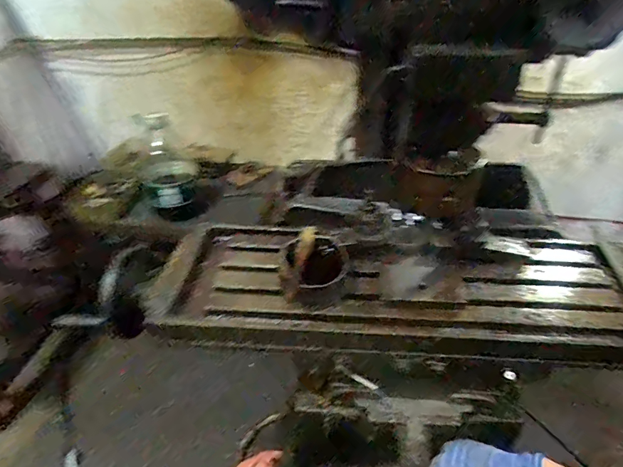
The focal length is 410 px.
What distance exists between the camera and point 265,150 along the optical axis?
7.085 feet

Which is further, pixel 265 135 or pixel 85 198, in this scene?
pixel 265 135

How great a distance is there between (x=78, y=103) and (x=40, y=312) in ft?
3.331

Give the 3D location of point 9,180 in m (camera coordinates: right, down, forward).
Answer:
(-0.979, -0.174, 1.430)

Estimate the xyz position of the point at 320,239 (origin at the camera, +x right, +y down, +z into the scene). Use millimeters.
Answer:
(17, 10, 664)

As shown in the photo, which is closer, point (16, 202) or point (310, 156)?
point (16, 202)

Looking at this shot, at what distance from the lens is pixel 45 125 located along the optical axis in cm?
180.3

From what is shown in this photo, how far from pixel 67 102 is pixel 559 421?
2267 mm

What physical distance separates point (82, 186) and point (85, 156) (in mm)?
436

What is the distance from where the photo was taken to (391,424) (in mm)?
654

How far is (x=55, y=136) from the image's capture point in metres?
1.833

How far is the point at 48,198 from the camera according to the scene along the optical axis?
1.550 meters

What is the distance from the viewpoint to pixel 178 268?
2.319 feet

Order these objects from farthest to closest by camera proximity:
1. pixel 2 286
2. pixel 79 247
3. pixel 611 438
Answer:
1. pixel 79 247
2. pixel 2 286
3. pixel 611 438

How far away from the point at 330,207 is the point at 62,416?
132.3 centimetres

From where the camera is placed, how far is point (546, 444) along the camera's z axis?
2.092 ft

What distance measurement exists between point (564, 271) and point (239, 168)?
3.989 feet

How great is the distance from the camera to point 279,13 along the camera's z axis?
162.5cm

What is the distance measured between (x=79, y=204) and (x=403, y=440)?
1376 millimetres

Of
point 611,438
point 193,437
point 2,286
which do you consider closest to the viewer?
point 611,438

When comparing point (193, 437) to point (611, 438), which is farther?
point (193, 437)

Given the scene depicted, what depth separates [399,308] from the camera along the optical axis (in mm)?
615

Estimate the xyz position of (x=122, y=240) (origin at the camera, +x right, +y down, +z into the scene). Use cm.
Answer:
(-64.2, 2.3, 146.4)
